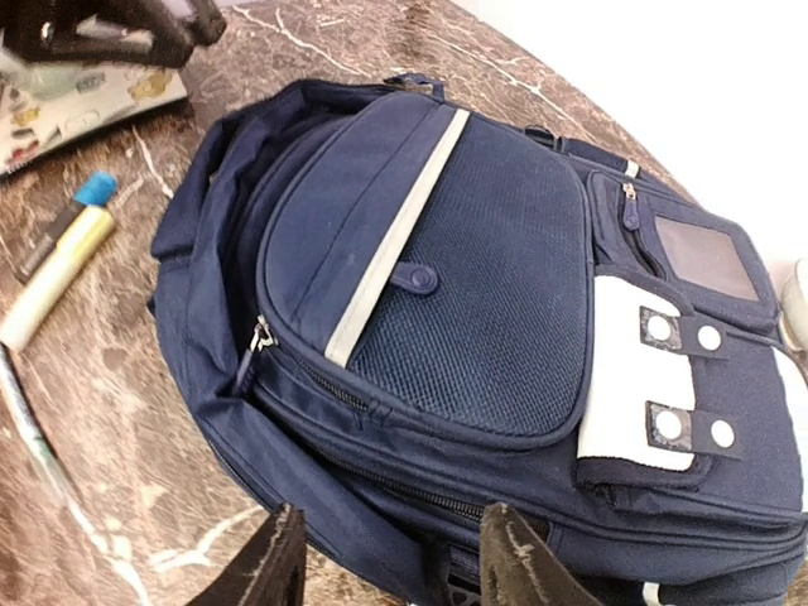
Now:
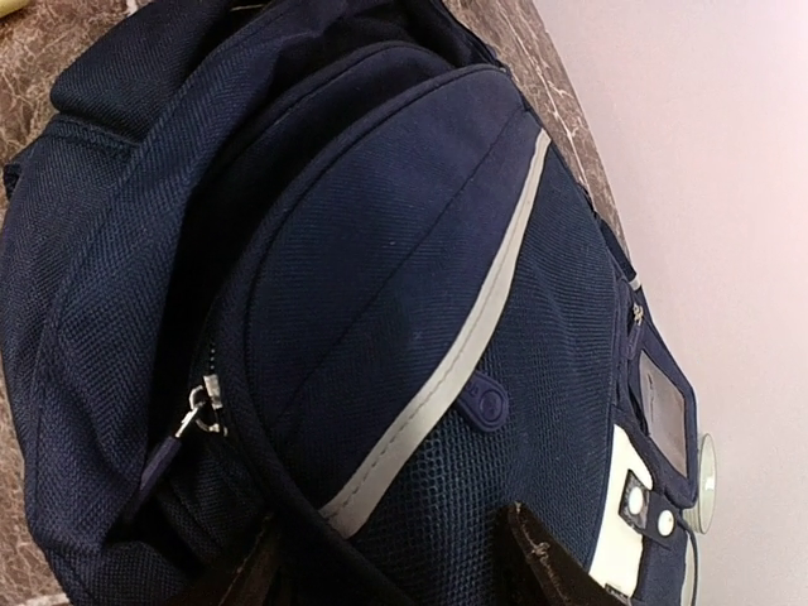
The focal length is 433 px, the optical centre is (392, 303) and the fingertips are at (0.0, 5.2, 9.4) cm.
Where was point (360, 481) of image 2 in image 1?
[339, 336]
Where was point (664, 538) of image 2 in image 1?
[714, 351]
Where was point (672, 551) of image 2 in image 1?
[732, 361]
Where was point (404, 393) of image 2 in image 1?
[351, 288]
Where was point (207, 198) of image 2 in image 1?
[236, 256]
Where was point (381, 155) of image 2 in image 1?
[310, 188]
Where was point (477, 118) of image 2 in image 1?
[381, 135]
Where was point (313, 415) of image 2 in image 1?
[309, 313]
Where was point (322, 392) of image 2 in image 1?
[311, 303]
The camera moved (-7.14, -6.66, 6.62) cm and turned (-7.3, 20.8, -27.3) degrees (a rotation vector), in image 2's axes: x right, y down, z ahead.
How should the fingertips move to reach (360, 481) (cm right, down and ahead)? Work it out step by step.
Match in image 1: (339, 336)
Lens distortion: small
Without the rotation = (339, 336) rotated by (7.3, -20.8, 27.3) degrees = (173, 211)
Shift in y = 211 - 481 = -270 px
Pixels from centre = 211 - 303 = -92 px
Depth = (focal length * move down - pixels from centre * move ahead) / shift = (433 * (-6.66) - (-92) * 6.62) / (-270) = (-2883.78 - (-609.04)) / (-270) = -2274.74 / (-270) = 8.4 cm
Right of the camera ~ -0.7 cm
Down from the camera ~ 3.7 cm
From the fingertips = (right, down, depth) - fingertips = (-0.7, 3.7, 8.4) - (0.0, 5.2, 9.4) = (-0.7, -1.5, -1.0) cm
Would closing now pinch that exact spot? maybe
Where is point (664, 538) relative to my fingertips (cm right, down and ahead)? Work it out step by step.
Match in image 1: (714, 351)
Lens distortion: too large to triangulate
Estimated depth ~ 18.3 cm
Right of the camera ~ 15.1 cm
Down from the camera ~ 13.0 cm
From the fingertips = (right, down, depth) - fingertips = (15.1, 13.0, 18.3) - (0.0, 5.2, 9.4) = (15.1, 7.8, 8.9) cm
Would closing now pinch that exact spot? no
